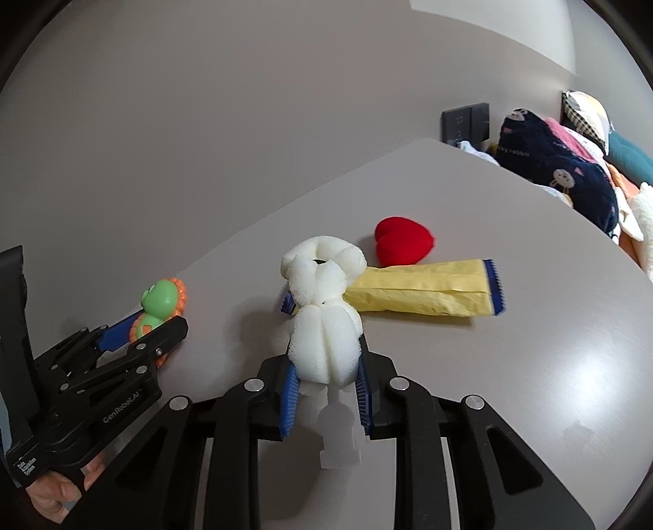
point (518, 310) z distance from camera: 14.1 cm
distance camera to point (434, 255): 19.0 cm
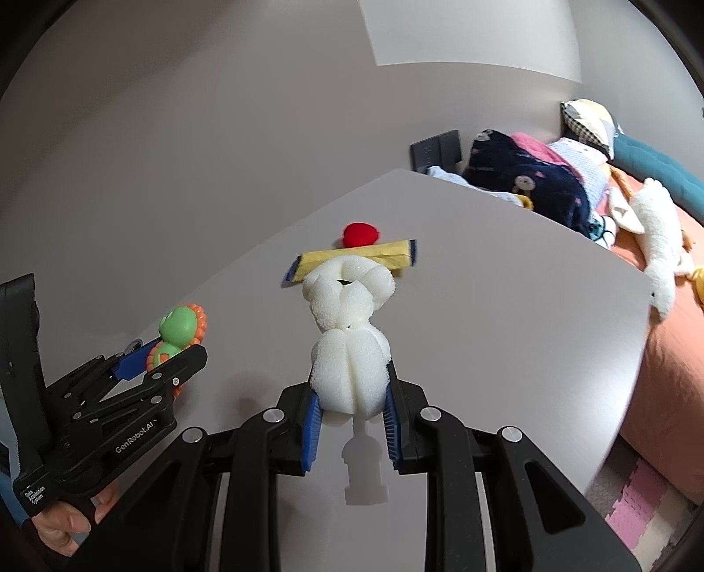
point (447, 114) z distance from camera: 49.0 cm
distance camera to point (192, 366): 15.3 cm
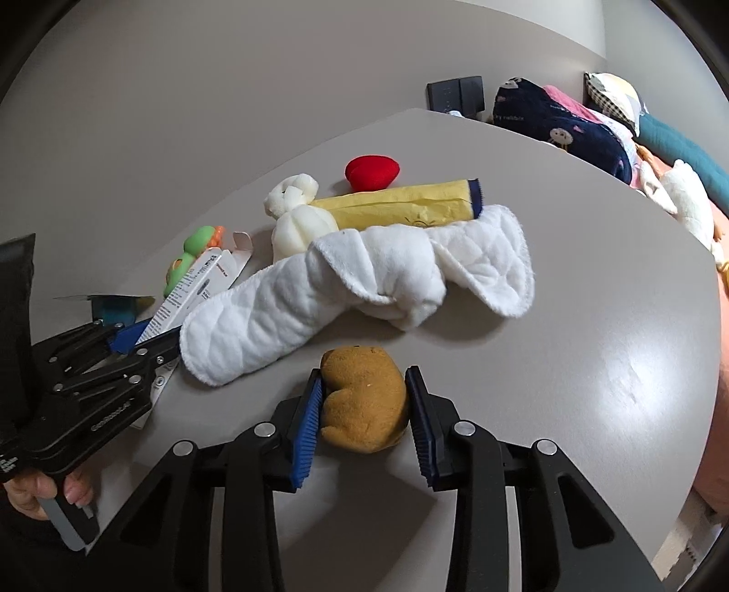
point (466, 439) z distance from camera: 7.1 cm
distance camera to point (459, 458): 6.9 cm
